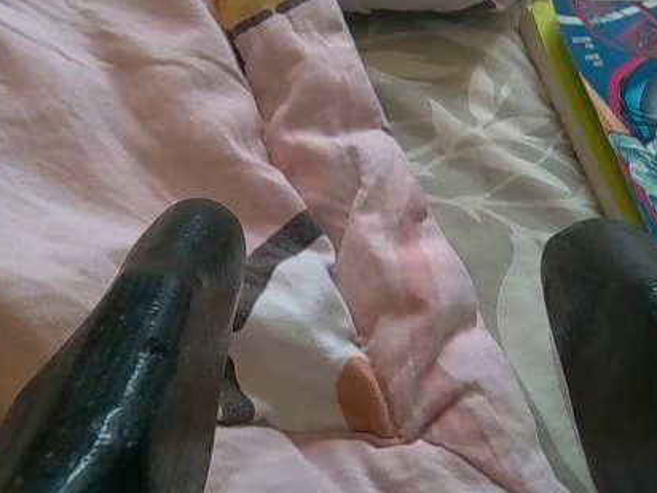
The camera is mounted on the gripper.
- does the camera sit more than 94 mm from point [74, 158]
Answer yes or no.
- yes
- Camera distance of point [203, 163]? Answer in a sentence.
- From the lens, point [203, 163] is about 196 mm away.
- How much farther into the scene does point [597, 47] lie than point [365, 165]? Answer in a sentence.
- Relative to the camera, point [597, 47] is deeper than point [365, 165] by 66 mm.
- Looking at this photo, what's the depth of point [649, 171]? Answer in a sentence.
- The camera sees point [649, 171] at a depth of 242 mm.
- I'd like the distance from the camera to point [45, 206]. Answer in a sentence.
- In this image, the depth of point [45, 206] is roughly 168 mm.
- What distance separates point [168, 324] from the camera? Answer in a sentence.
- The depth of point [168, 324] is 70 mm.
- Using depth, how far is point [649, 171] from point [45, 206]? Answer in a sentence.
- The estimated distance from point [45, 206] to point [649, 171] is 211 mm.
